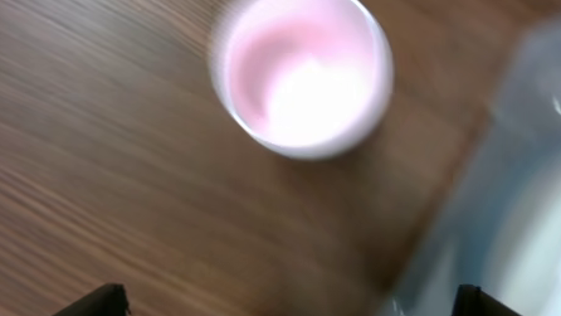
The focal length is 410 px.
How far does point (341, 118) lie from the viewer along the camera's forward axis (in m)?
0.19

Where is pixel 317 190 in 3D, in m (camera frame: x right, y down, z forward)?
(0.026, 0.022, 0.279)

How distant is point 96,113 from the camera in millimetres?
256

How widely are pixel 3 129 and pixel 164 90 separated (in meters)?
0.10

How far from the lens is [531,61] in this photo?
288 mm

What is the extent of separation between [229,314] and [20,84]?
196 mm

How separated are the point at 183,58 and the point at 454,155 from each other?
0.651 feet

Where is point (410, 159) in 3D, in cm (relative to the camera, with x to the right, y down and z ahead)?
(9.2, 0.1, 28.6)

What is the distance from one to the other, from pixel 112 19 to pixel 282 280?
0.659ft

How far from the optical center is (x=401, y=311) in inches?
11.69

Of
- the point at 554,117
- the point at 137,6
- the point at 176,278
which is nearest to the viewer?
the point at 137,6

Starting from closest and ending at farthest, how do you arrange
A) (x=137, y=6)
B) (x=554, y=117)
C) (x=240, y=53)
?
(x=240, y=53) → (x=137, y=6) → (x=554, y=117)

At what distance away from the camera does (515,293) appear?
30.6cm

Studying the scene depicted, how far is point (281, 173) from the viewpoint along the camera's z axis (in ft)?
0.90

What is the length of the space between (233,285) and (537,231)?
23.0cm

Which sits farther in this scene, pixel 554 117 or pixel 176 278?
pixel 554 117

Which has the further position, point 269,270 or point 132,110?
point 269,270

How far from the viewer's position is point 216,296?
0.28 meters

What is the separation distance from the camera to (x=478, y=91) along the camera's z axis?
11.27 inches

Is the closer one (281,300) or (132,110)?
(132,110)

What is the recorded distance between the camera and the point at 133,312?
10.74 inches

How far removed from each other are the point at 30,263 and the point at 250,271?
13.9 centimetres

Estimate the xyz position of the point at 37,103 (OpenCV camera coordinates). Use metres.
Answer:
(-0.147, -0.033, 0.251)
